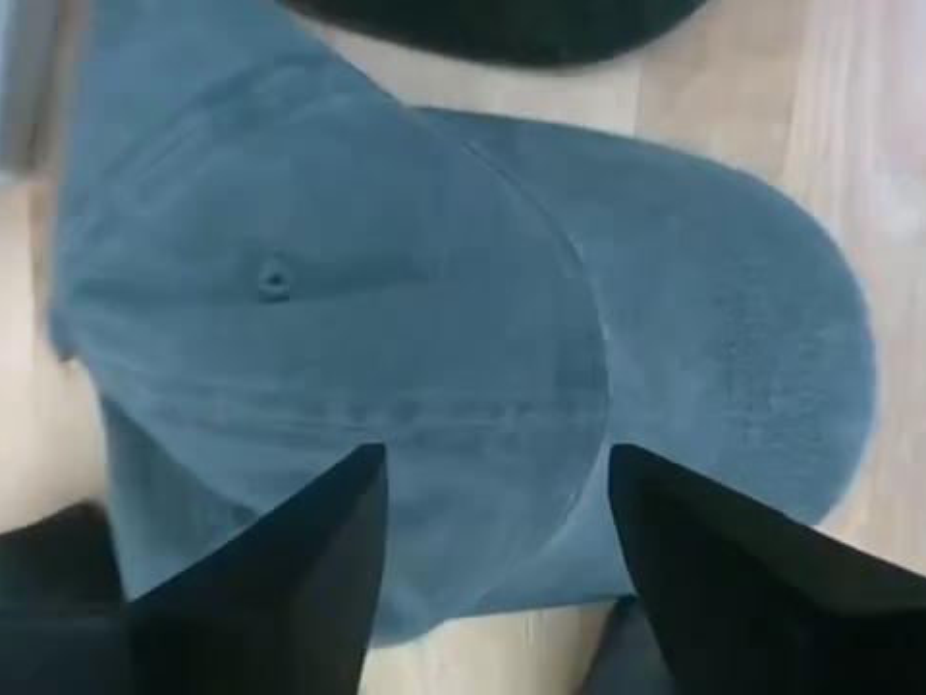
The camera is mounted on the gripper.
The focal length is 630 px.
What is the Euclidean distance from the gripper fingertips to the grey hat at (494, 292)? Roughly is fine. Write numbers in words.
thirty-eight millimetres
